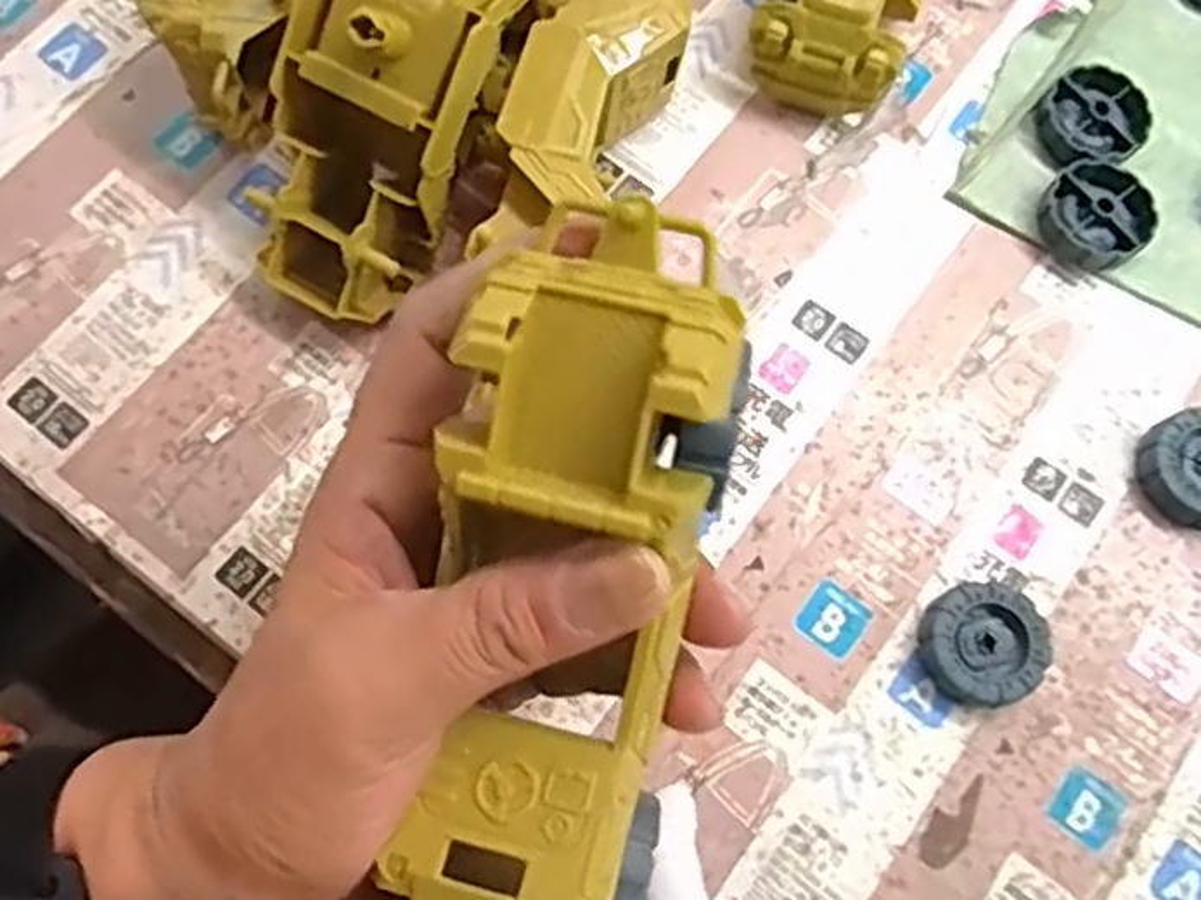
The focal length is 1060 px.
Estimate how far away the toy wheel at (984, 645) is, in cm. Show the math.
Endpoints: (916, 649), (1053, 648)
True size ≈ 4.4 cm
Size in pixels = sqrt((1053 - 916)^2 + (649 - 648)^2) = 137 px
Distance = focal length * true size / size in pixels = 1060 * 4.4 / 137 = 34.0 cm
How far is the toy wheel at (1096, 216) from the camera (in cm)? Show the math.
Endpoints: (1036, 216), (1158, 216)
True size ≈ 4.4 cm
Size in pixels = 1158 - 1036 = 122 px
Distance = focal length * true size / size in pixels = 1060 * 4.4 / 122 = 38.2 cm
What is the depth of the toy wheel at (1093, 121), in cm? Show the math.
Endpoints: (1033, 115), (1152, 115)
True size ≈ 4.5 cm
Size in pixels = 1152 - 1033 = 119 px
Distance = focal length * true size / size in pixels = 1060 * 4.5 / 119 = 40.1 cm
